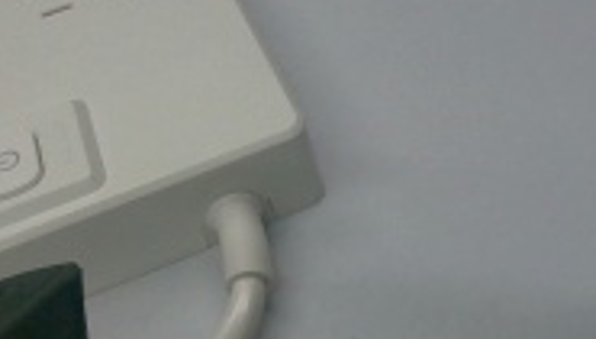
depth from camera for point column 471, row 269 roughly 15.0 centimeters
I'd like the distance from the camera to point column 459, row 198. roughly 16.3 centimeters
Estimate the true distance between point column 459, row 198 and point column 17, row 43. roughly 11.6 centimeters
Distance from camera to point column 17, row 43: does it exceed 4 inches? yes
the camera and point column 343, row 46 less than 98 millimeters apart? no
